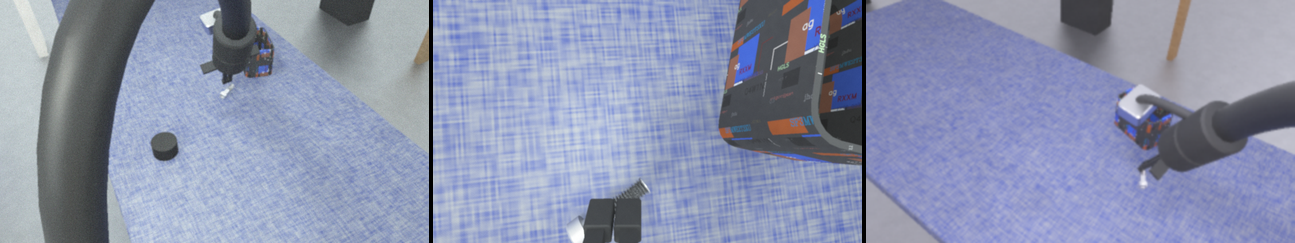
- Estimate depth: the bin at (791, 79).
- Looks like 10.0 cm.
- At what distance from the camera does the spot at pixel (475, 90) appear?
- Its depth is about 13.6 cm.
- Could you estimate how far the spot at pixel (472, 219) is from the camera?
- The camera is 13.0 cm from the spot at pixel (472, 219).
